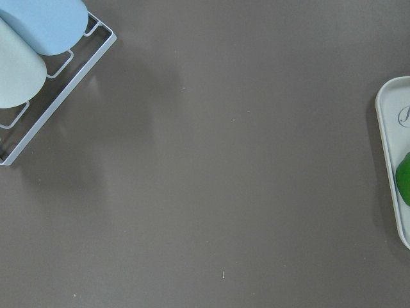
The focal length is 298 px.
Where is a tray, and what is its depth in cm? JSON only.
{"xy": [383, 142], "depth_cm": 36.3}
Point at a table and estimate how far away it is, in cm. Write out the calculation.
Location: (224, 192)
Endpoints: (22, 153), (382, 153)
Span in the image = 382 - 22 = 360 px
Actual span: about 46.4 cm
Distance = focal length * actual span / span in the image = 298 * 46.4 / 360 = 38.4 cm
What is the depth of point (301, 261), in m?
0.36
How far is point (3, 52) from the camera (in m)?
0.28
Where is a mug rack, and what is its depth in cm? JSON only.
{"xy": [63, 95], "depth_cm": 39.3}
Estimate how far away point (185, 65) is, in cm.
39.6
